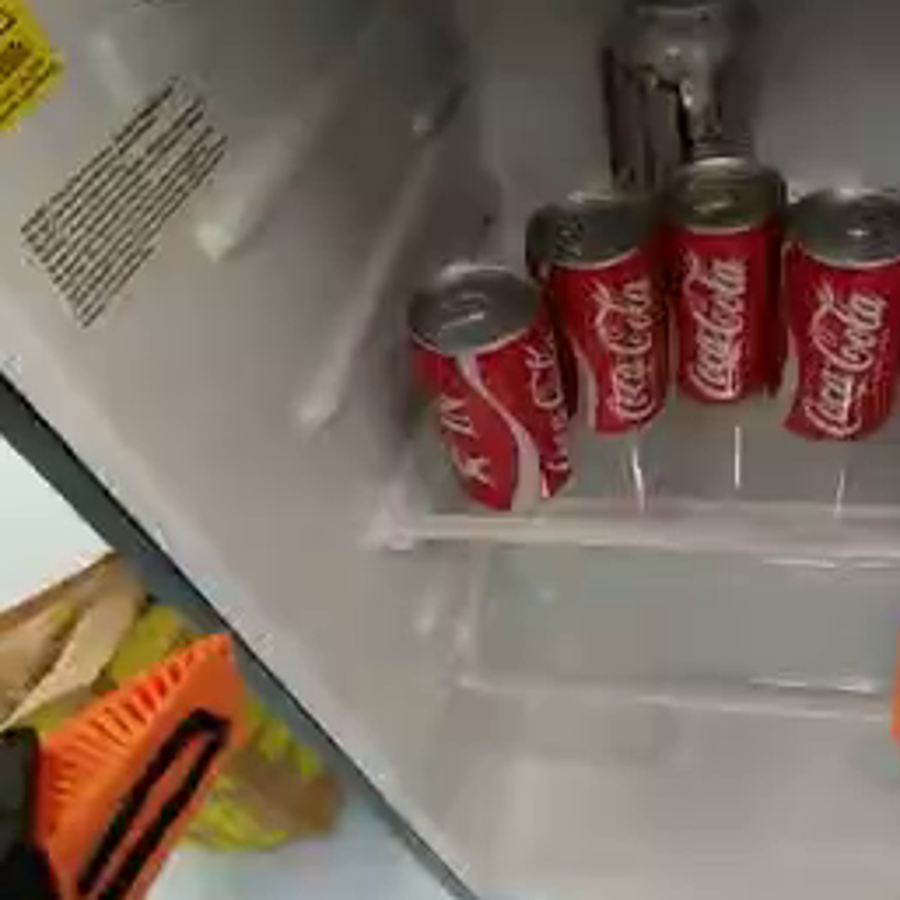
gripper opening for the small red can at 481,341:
2 inches
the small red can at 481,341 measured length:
4 inches
